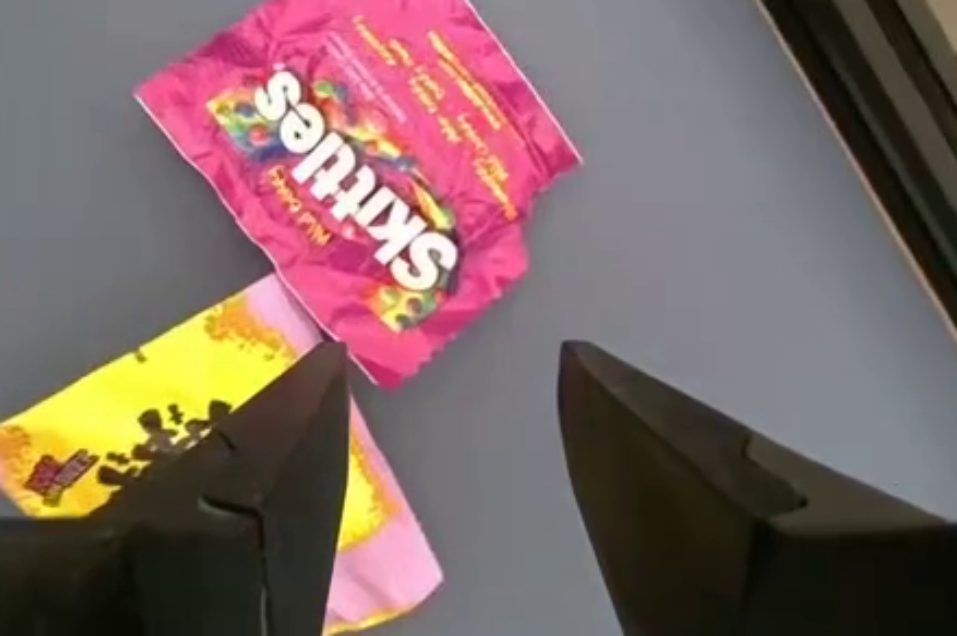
Question: If I put my fingers on the right side of the yellow square packet @ (x=140, y=408), from the camera's view, are they between the yellow square packet @ (x=140, y=408) and the magenta square packet @ (x=354, y=114)?
Answer: Yes

Question: To stop the yellow square packet @ (x=140, y=408) from being pushed sideways into the magenta square packet @ (x=354, y=114), which side of the yellow square packet @ (x=140, y=408) should a stopper go on, left or right, as the camera sees it?
Answer: Right

